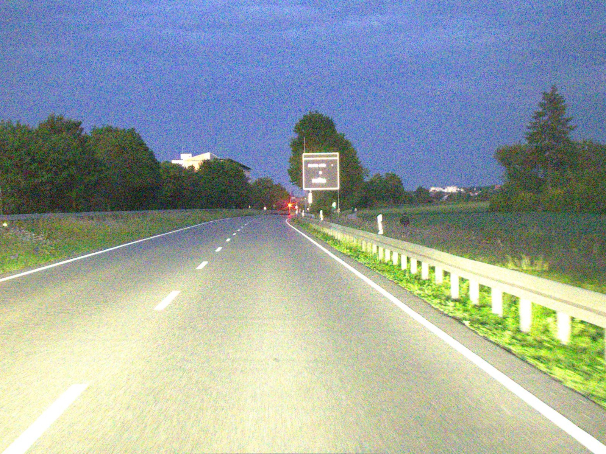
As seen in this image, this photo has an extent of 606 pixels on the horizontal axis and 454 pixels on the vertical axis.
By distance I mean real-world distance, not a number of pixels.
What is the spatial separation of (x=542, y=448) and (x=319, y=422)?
1.66m

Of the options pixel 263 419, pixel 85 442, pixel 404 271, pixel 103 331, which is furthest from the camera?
pixel 404 271

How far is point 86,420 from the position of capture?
925cm

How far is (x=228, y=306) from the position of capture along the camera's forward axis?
1958 cm

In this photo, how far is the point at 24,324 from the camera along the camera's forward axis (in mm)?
16198

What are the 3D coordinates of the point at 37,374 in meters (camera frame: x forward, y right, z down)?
(11.73, -2.41, 1.33)

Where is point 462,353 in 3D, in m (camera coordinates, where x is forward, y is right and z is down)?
(13.41, 1.64, 1.30)

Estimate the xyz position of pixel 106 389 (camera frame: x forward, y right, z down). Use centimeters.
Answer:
(1074, -163, 134)

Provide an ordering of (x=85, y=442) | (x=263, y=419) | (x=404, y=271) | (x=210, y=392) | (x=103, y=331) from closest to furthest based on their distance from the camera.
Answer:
(x=85, y=442) < (x=263, y=419) < (x=210, y=392) < (x=103, y=331) < (x=404, y=271)

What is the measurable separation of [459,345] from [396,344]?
695 millimetres

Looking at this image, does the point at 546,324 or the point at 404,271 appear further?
the point at 404,271

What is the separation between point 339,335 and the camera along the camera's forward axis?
15.3m

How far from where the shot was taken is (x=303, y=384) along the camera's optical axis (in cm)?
1121

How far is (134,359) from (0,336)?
2587 mm

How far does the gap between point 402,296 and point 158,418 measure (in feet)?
41.3

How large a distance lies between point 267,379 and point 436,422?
2.65 m

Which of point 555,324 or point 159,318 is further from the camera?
point 159,318

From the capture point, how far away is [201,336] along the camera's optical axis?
15080mm

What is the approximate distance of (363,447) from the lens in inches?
326

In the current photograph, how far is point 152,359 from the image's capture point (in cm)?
1288

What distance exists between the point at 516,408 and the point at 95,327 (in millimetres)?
7400

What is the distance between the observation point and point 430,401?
1019cm

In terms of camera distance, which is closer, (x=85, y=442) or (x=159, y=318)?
(x=85, y=442)
